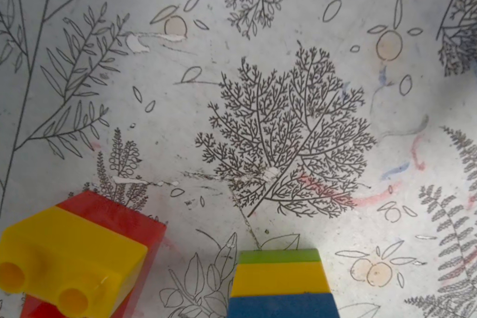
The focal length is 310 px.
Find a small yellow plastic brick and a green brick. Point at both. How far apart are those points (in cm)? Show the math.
Small yellow plastic brick: pixel (66, 260), depth ≈ 8.2 cm
Green brick: pixel (248, 256), depth ≈ 12.1 cm
Gap across the image ≈ 4.4 cm
Depth gap = 12.1 - 8.2 = 3.9 cm
Total distance = √(gap across the image² + depth gap²) = √(4.4² + 3.9²) = 5.9 cm
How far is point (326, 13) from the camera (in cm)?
10.5
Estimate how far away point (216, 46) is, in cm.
10.6
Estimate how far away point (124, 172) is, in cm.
11.5
